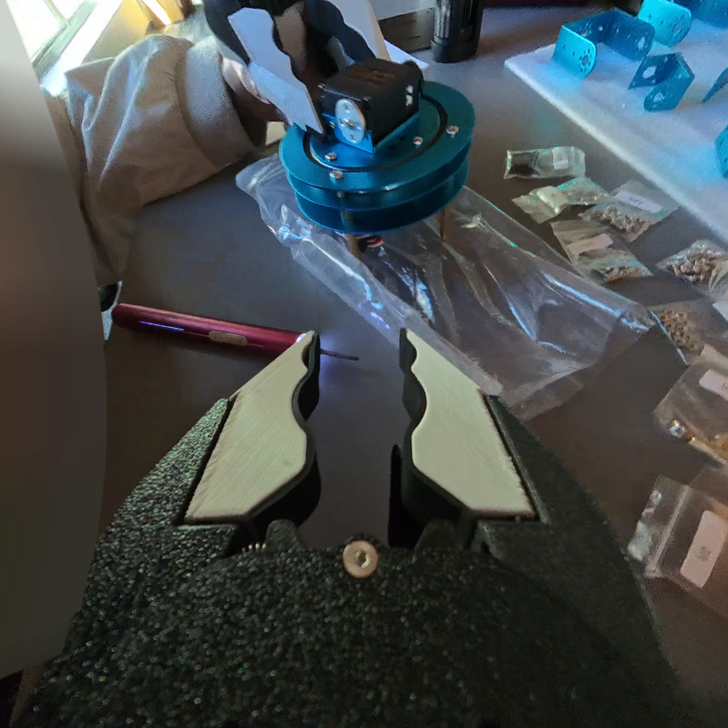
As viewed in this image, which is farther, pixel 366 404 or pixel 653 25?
pixel 653 25

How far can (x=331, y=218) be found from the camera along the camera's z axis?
19.0cm

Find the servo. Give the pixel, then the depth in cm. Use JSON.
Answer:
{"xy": [378, 94], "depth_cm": 15.6}

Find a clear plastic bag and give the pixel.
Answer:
[492, 299]

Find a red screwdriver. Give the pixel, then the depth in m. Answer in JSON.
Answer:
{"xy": [204, 329], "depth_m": 0.214}

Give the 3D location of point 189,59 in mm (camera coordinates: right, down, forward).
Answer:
(-158, -276, 277)

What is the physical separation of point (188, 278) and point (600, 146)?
370mm

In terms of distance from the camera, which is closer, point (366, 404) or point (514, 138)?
point (366, 404)

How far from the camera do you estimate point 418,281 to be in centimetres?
22.1

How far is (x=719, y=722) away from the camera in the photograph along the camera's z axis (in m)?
0.109

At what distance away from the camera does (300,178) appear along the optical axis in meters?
0.177

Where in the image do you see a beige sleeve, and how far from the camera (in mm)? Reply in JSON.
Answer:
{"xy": [157, 110], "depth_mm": 282}

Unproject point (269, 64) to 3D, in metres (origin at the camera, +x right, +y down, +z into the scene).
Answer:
(-0.057, -0.182, 0.186)

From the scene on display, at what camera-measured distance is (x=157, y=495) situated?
6.5cm

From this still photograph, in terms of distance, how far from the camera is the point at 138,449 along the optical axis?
19.8 centimetres

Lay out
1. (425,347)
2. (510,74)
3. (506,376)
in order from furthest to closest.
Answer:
(510,74) > (506,376) > (425,347)

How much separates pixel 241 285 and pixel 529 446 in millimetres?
241

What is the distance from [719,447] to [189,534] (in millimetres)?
220

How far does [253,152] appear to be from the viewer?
33.4 cm

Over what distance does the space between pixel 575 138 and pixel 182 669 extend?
392 mm

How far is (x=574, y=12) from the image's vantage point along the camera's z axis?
37.7 cm
